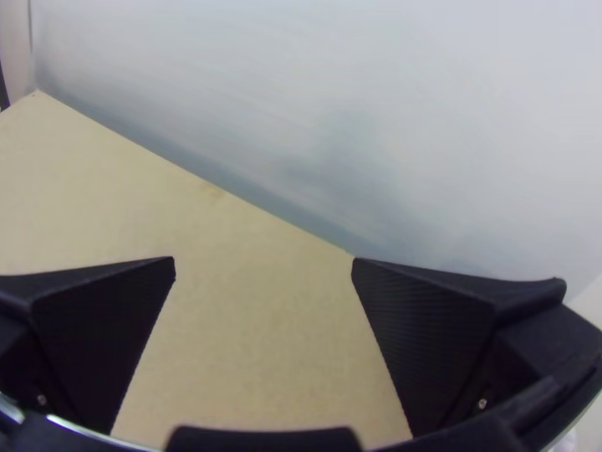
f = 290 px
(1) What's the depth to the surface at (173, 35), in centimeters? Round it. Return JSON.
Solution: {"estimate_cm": 40}
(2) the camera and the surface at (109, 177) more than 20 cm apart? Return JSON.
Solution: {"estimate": true}
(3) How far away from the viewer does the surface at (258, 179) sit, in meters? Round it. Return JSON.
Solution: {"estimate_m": 0.57}
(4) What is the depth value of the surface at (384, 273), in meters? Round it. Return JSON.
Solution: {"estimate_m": 0.09}
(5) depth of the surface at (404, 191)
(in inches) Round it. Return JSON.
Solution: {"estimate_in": 19}
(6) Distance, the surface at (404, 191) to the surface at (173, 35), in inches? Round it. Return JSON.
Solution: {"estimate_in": 20}
